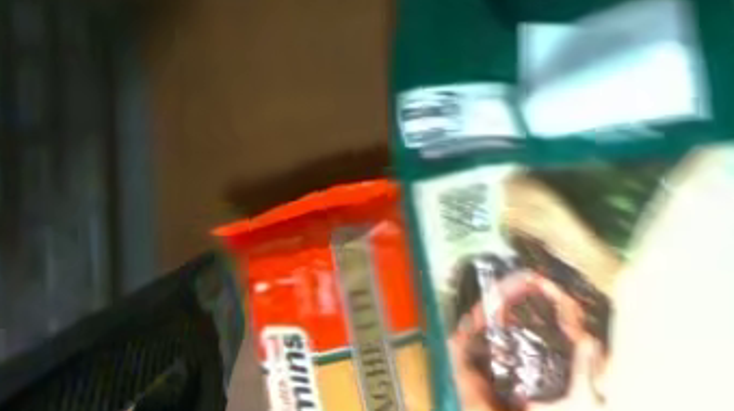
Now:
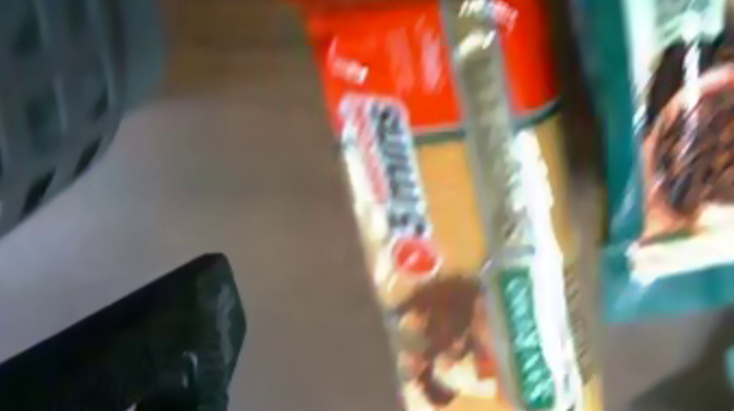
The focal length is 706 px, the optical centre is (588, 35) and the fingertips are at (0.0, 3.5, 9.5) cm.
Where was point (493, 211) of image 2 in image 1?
out of view
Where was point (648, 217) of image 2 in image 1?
out of view
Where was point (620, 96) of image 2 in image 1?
[430, 306]
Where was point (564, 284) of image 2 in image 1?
out of view
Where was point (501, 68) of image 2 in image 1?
[378, 295]
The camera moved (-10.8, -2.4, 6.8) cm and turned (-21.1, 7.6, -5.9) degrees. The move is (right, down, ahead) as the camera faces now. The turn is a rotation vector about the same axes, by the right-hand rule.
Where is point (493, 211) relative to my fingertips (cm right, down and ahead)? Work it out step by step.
Same point in image 1: out of view, so can't triangulate
Depth by eye ≈ 25.3 cm
Right of the camera = (x − centre x) × depth ÷ focal length = (493 − 588) × 25.3 ÷ 706 = -3.4 cm
Down from the camera = (y − centre y) × depth ÷ focal length = (211 − 35) × 25.3 ÷ 706 = 6.3 cm
From the fingertips = (right, down, depth) − fingertips = (-3.4, 6.3, 25.3) − (0.0, 3.5, 9.5) = (-3.4, 2.8, 15.8) cm
If I closed now, would that point be between the fingertips? no
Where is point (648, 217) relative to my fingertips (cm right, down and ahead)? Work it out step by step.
Same point in image 1: out of view, so can't triangulate
Depth by eye ≈ 21.9 cm
Right of the camera = (x − centre x) × depth ÷ focal length = (648 − 588) × 21.9 ÷ 706 = 1.9 cm
Down from the camera = (y − centre y) × depth ÷ focal length = (217 − 35) × 21.9 ÷ 706 = 5.6 cm
From the fingertips = (right, down, depth) − fingertips = (1.9, 5.6, 21.9) − (0.0, 3.5, 9.5) = (1.9, 2.1, 12.4) cm
If I closed now, would that point be between the fingertips? no
